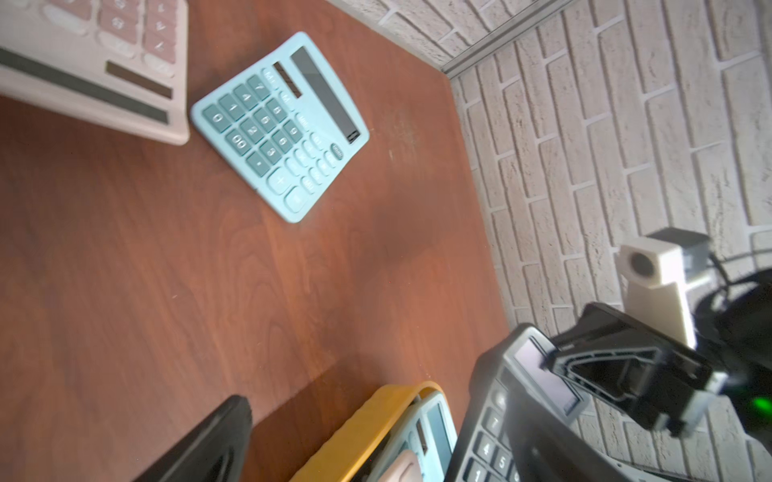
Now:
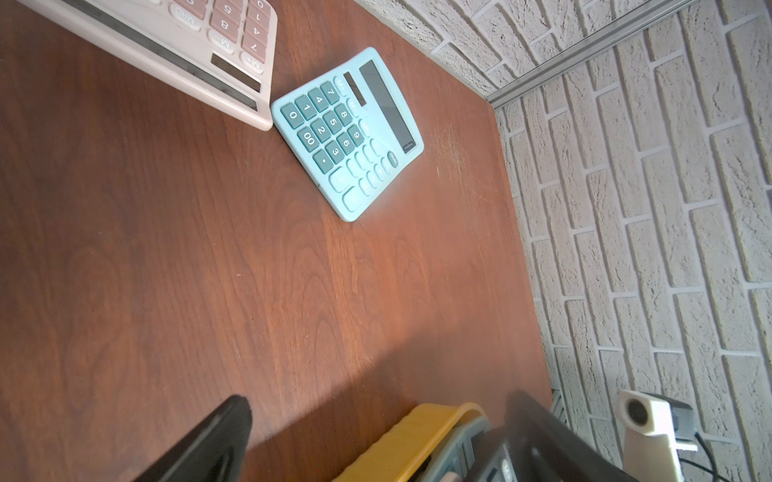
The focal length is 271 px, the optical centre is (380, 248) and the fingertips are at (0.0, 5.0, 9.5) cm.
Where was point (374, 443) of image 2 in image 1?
[337, 430]
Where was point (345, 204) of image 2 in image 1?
[288, 205]
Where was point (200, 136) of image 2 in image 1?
[109, 154]
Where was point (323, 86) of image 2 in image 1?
[249, 81]
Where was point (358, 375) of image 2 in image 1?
[317, 371]
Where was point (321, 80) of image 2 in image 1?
[247, 74]
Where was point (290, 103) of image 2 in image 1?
[212, 104]
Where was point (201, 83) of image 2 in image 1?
[92, 101]
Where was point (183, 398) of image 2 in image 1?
[127, 428]
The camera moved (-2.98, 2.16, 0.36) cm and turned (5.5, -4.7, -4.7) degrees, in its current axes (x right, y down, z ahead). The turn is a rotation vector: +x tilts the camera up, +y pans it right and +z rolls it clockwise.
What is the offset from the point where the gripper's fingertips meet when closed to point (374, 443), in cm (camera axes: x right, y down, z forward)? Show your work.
Match in image 1: (337, 430)
Lens distortion: small
Corrected for the turn = (337, 430) rotated by (-5.5, 4.7, 4.7) degrees = (341, 464)
Disparity in x = 341 - 374 = -33 px
Pixels from centre = 341 - 380 = -39 px
Depth = (focal length * move right - pixels from centre * move ahead) / disparity = (271 * (-2.98) - (-39) * 0.36) / (-33) = (-807.58 - (-14.04)) / (-33) = -793.54 / (-33) = 24.0 cm
Right of the camera ≈ -0.5 cm
Down from the camera ≈ 16.2 cm
From the fingertips = (right, down, depth) - fingertips = (-0.5, 16.2, 24.0) - (0.0, 5.0, 9.5) = (-0.5, 11.2, 14.5) cm
Would the fingertips close on that exact spot? no
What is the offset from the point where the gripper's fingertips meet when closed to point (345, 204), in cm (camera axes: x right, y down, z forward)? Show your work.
Match in image 1: (288, 205)
Lens distortion: small
Corrected for the turn = (288, 205) rotated by (-5.5, 4.7, 4.7) degrees = (316, 226)
Disparity in x = 316 - 345 = -29 px
Pixels from centre = 316 - 380 = -64 px
Depth = (focal length * move right - pixels from centre * move ahead) / disparity = (271 * (-2.98) - (-64) * 0.36) / (-29) = (-807.58 - (-23.04)) / (-29) = -784.54 / (-29) = 27.1 cm
Right of the camera ≈ -3.4 cm
Down from the camera ≈ -4.1 cm
From the fingertips = (right, down, depth) - fingertips = (-3.4, -4.1, 27.1) - (0.0, 5.0, 9.5) = (-3.4, -9.1, 17.6) cm
Would the fingertips close on that exact spot? no
